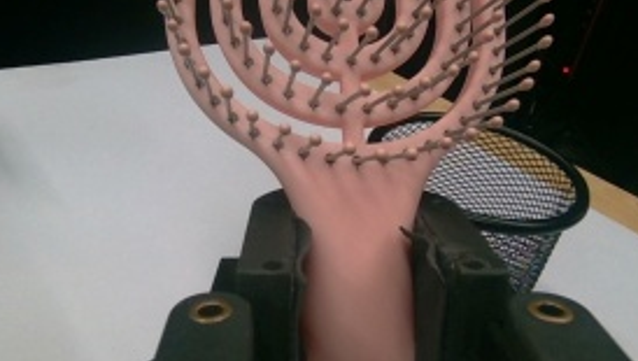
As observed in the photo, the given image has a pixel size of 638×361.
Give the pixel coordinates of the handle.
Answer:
[357,303]

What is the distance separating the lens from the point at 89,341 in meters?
0.23

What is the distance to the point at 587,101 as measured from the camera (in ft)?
5.39

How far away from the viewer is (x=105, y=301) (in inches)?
9.68

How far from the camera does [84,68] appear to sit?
0.47m

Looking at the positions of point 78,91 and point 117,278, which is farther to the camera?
point 78,91

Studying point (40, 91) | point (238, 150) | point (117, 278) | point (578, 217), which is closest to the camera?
point (578, 217)

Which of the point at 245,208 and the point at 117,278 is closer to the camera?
the point at 117,278

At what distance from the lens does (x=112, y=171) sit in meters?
0.34

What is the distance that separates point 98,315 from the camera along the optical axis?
0.24 meters

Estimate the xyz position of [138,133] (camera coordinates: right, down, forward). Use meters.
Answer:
(-0.140, -0.036, 0.390)

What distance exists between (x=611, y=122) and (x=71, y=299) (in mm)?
1639

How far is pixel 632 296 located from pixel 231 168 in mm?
269

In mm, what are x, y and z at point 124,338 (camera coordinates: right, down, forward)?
(-90, 74, 229)

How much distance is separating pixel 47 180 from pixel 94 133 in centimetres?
6.8

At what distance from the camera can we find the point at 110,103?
16.71 inches

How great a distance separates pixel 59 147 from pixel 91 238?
11.0 centimetres

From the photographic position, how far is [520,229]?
6.97 inches
